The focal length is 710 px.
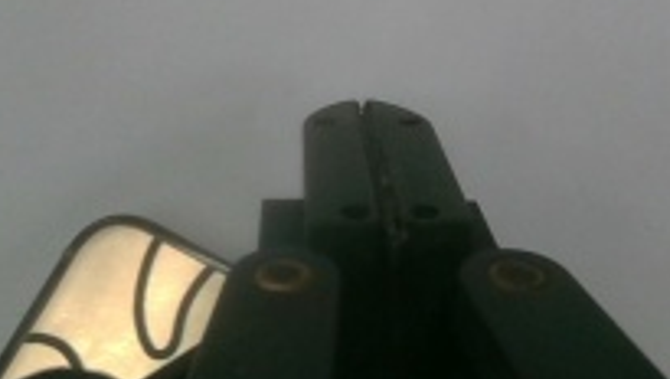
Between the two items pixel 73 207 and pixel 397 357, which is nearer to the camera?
pixel 397 357

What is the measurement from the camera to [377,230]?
0.078 metres

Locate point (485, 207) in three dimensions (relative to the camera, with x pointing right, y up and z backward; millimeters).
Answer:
(27, -3, -132)

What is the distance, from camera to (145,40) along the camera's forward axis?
0.130 meters

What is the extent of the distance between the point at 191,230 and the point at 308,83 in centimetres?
3.5

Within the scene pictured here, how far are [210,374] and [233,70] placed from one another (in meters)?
0.083

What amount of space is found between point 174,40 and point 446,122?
5.3 centimetres

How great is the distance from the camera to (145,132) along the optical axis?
5.00 inches

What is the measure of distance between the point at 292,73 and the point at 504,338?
0.262ft

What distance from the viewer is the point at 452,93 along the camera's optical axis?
0.136 m

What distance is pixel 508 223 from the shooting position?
0.132m

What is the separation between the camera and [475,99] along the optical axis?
136 millimetres

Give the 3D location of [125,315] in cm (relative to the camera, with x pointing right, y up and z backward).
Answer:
(-2.7, -1.6, -9.1)

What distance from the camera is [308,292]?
69 mm

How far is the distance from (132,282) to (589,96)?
0.307 ft

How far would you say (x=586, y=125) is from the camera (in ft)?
0.452

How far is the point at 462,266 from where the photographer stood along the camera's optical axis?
0.075 metres

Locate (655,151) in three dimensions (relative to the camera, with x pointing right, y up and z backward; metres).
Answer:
(0.061, 0.007, -0.138)

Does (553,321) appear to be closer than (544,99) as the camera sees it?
Yes

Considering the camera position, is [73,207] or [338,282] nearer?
[338,282]
